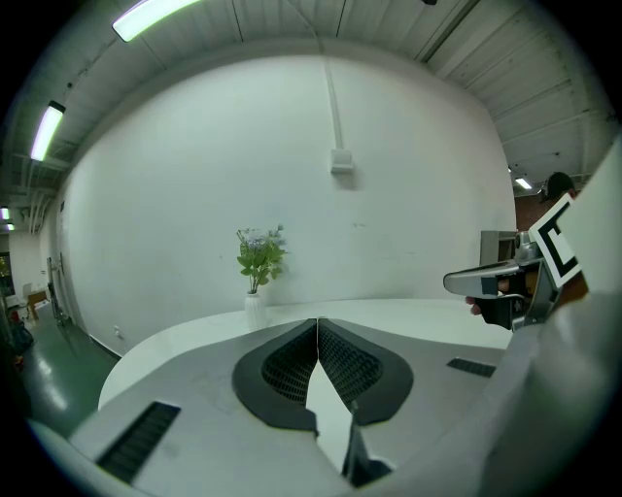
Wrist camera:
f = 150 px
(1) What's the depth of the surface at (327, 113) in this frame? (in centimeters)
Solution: 52.0 centimeters
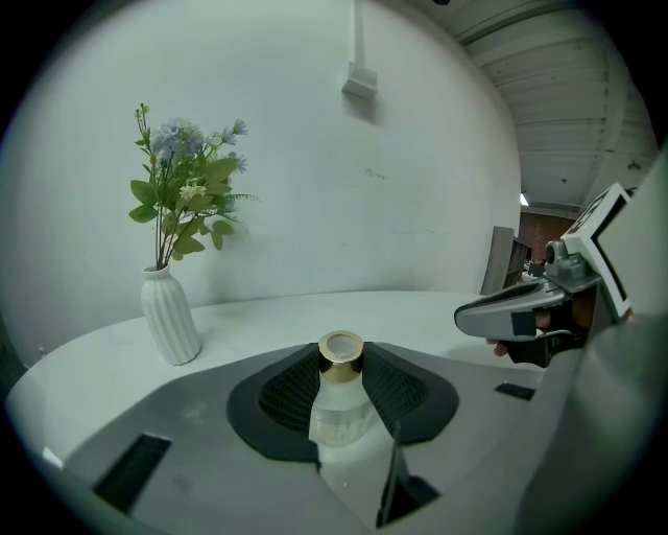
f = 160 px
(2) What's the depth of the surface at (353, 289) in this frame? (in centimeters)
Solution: 41.6 centimeters
